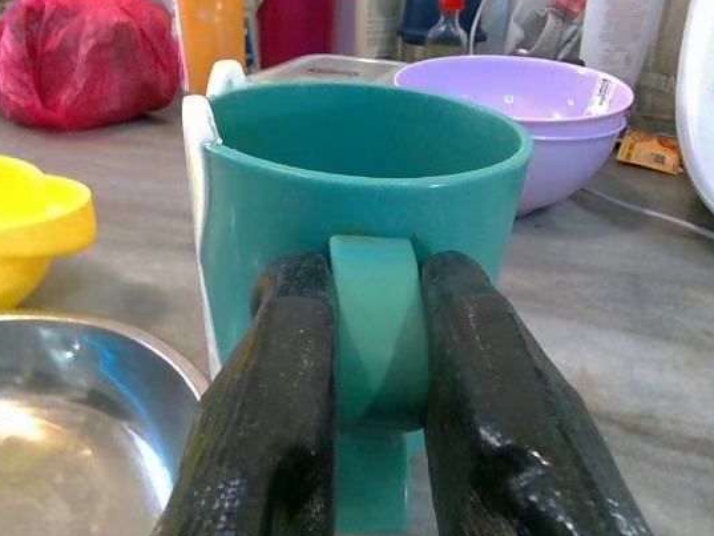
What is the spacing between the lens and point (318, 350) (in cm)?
6.6

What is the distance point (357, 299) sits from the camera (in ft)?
0.275

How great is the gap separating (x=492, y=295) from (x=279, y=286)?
0.032 m

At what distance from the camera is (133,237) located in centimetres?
29.7

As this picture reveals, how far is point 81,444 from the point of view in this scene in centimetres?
16.0

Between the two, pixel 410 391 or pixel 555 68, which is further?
pixel 555 68

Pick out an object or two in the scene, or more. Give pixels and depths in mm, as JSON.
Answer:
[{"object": "teal mug", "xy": [364, 204], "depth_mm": 98}]

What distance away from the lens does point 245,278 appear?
12.0 cm

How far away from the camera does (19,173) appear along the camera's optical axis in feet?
0.772

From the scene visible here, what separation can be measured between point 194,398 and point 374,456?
8.0cm

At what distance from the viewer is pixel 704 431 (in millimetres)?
192

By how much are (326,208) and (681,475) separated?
0.154 metres

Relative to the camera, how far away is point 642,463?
178mm

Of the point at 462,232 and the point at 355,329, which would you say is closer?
the point at 355,329

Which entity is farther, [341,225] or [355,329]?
[341,225]

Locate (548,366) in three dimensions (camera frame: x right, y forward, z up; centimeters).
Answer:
(2.3, 6.7, -1.2)

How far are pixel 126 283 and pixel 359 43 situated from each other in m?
0.440

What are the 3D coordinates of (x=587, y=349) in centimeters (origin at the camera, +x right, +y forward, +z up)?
(9.7, 22.9, -3.4)
